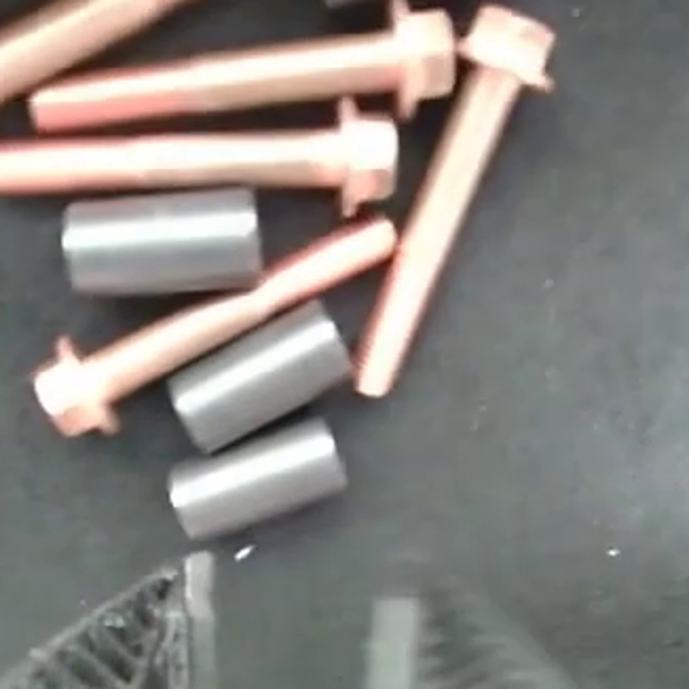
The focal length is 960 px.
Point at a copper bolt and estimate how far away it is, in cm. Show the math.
Pixel: (508, 45)
Edge pixels: (416, 334), (523, 18)
Span in the image = sqrt((523 - 416)^2 + (334 - 18)^2) = 334 px
Real span ≈ 5.9 cm
Depth = focal length * real span / span in the image = 960 * 5.9 / 334 = 17.0 cm
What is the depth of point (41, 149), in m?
0.169
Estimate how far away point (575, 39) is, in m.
0.174
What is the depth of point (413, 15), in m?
0.167
